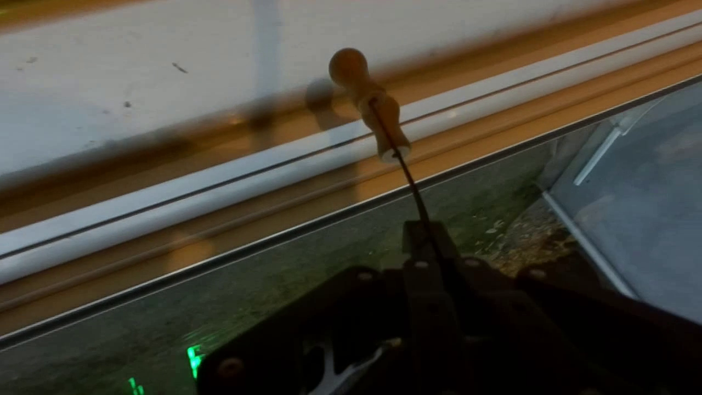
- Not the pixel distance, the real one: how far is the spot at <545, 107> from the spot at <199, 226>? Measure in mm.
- around 285 mm
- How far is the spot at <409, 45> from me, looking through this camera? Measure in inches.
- around 10 in
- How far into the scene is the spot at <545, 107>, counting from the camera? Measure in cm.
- around 33 cm
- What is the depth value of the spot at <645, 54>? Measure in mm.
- around 355 mm
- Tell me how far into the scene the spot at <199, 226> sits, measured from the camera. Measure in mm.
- around 273 mm
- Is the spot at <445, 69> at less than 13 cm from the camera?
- no
